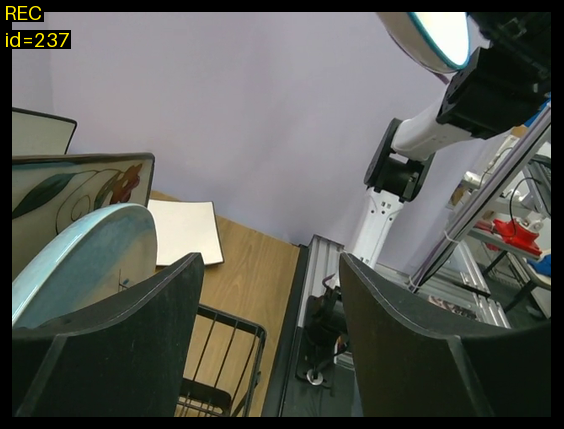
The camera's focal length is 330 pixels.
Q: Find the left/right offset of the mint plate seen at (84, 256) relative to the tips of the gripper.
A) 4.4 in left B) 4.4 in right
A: A
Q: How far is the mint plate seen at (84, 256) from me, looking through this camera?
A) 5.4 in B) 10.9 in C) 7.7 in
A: C
